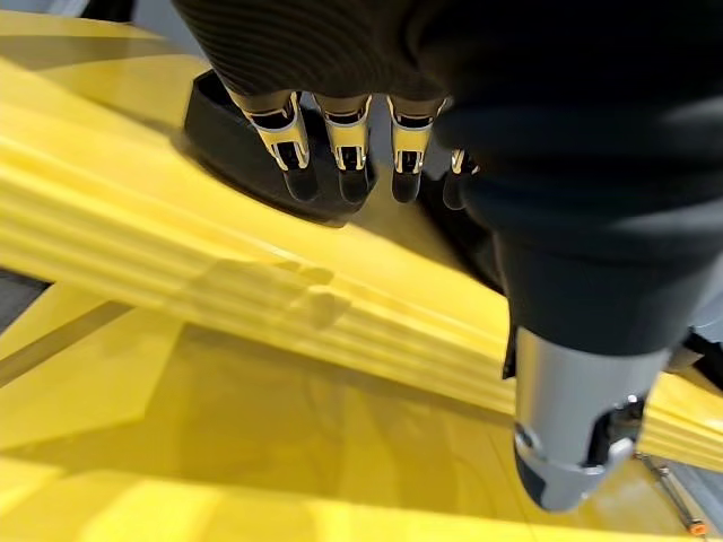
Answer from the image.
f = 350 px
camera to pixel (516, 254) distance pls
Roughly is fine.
about 0.06 metres

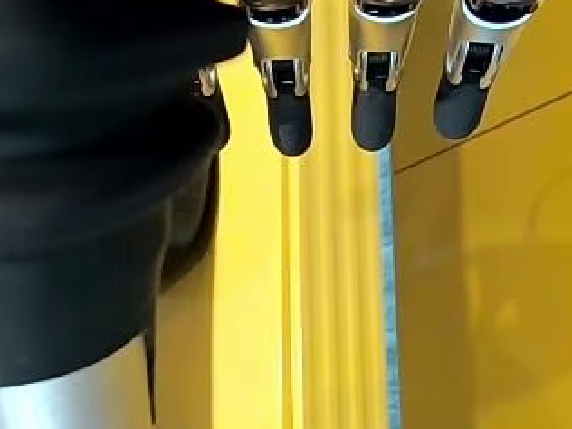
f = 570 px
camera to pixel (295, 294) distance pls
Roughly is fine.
about 0.19 metres

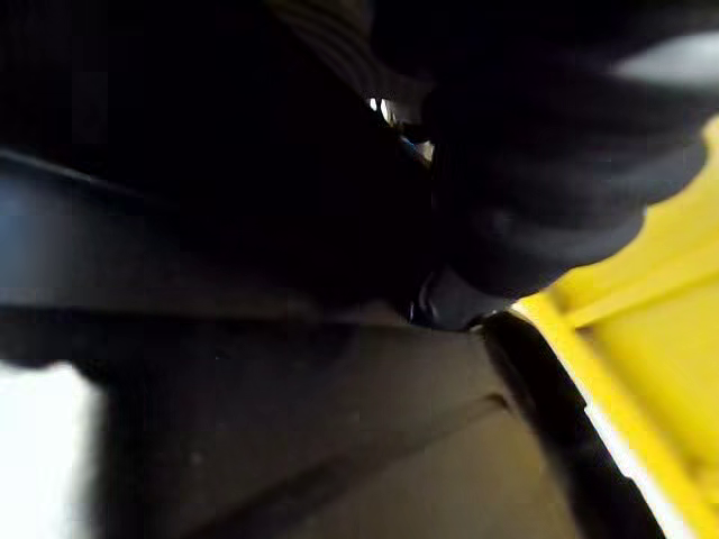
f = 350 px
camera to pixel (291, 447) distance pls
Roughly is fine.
about 0.09 metres

